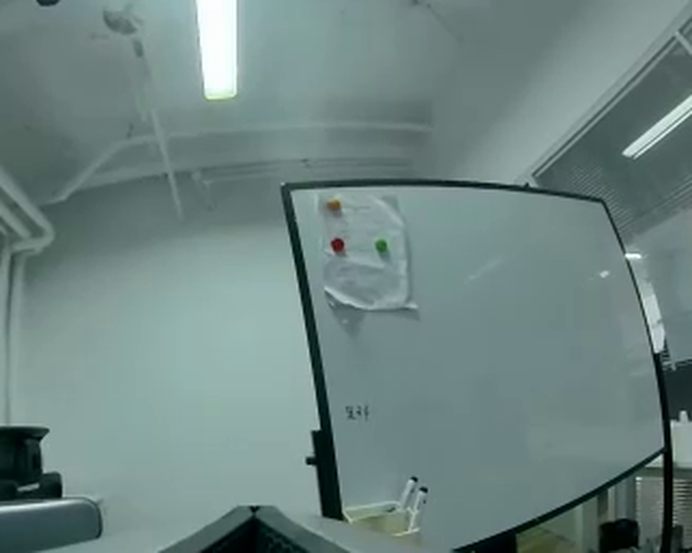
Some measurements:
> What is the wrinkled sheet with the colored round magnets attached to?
The whiteboard
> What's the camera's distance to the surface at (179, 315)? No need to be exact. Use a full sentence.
The distance from the camera to the surface at (179, 315) is 2.2 m.
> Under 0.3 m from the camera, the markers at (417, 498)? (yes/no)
no
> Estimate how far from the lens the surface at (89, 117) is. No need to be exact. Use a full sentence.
The picture puts the surface at (89, 117) at a depth of 2.0 m.
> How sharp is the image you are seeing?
It is somewhat soft and blurry, so fine details are hard to make out.
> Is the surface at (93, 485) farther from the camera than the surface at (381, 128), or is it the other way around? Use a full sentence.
Given the surface at (93, 485) and the surface at (381, 128), the farther one from the lens is the surface at (381, 128).
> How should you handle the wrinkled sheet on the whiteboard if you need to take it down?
Hold the sheet gently while removing the magnets one at a time so that it doesn't tear or fall.
